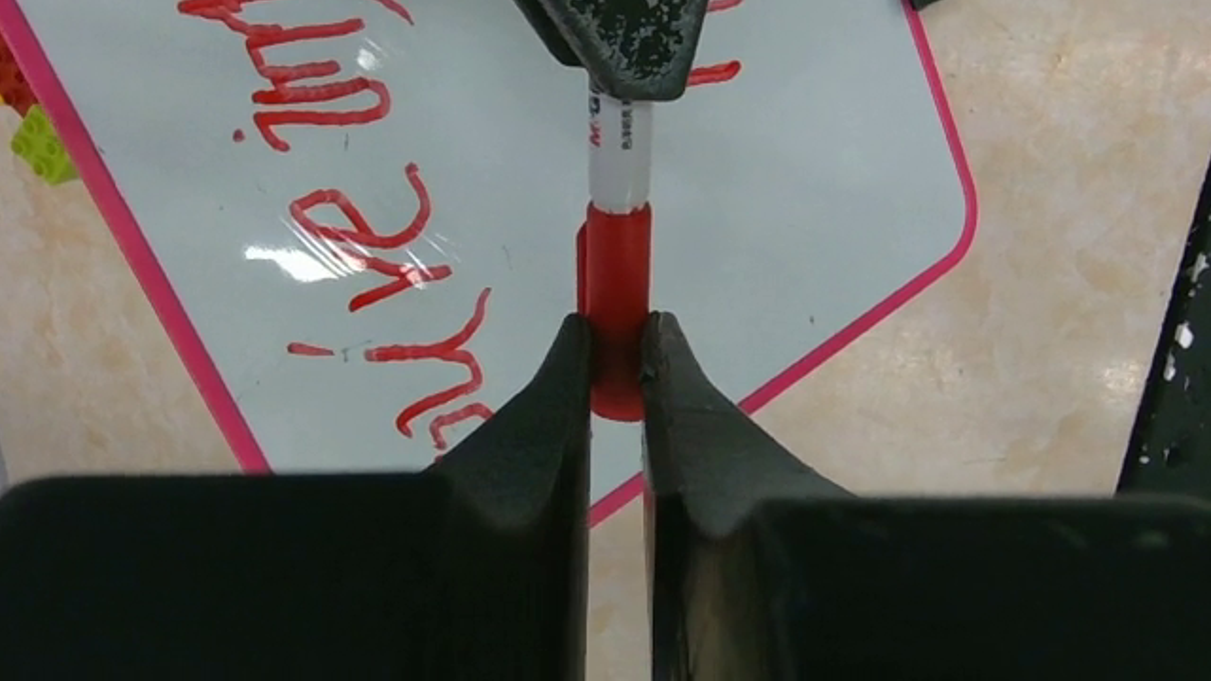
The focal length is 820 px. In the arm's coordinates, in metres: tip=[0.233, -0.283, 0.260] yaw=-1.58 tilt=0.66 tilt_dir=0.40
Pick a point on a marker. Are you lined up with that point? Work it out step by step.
Marker: pixel (617, 231)
Spot straight below the gripper: (744, 179)
Error right in the image ~ 0.002 m
Error up in the image ~ 0.022 m, after correcting for the viewing angle (in raw pixels, the point is below the landing spot)
Image right, in the arm's axes = (cos(yaw), sin(yaw)) = (cos(-1.58), sin(-1.58)) = (-0.009, -1.000)
Image up, in the arm's axes = (-sin(yaw), cos(yaw)) = (1.000, -0.009)
Move = error right * image right + error up * image up = 0.002 * (-0.009, -1.000) + 0.022 * (1.000, -0.009) = (0.022, -0.002) m
New position = tip + move = (0.233, -0.283) + (0.022, -0.002) = (0.255, -0.285) m
Length of the move = sqrt(0.022**2 + (-0.002)**2) = 0.022 m
Lined up (within 0.02 m)? 0.022 >= 0.02, so no
